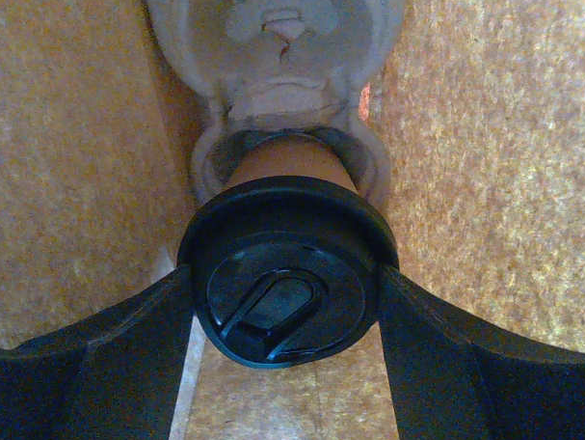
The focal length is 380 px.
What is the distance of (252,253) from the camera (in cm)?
12.9

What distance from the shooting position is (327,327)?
14.2 centimetres

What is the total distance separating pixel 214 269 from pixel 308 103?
0.119 m

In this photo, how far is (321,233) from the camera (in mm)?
130

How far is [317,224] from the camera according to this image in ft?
0.435

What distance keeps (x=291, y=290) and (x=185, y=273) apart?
0.124 ft

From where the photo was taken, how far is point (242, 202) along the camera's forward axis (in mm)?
139

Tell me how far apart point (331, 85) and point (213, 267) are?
5.02 inches

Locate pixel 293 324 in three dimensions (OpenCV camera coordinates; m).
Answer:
(0.000, 0.039, 0.141)

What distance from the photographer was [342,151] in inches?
8.73

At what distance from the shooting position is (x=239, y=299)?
138 millimetres

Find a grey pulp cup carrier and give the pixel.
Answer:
(280,27)

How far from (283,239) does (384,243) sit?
0.133 ft

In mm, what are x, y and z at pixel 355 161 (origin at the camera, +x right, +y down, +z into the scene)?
(37, -34, 222)

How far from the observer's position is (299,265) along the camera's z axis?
13.3 cm
